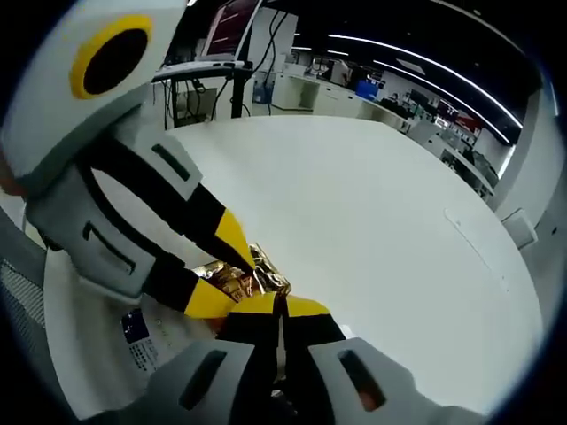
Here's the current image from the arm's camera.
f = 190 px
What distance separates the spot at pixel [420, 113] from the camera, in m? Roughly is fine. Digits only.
3.6
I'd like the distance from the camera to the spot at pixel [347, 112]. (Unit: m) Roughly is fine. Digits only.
2.2
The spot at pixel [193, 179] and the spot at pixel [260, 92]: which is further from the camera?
spot at pixel [260, 92]
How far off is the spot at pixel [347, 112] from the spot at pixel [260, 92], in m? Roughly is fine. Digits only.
2.0
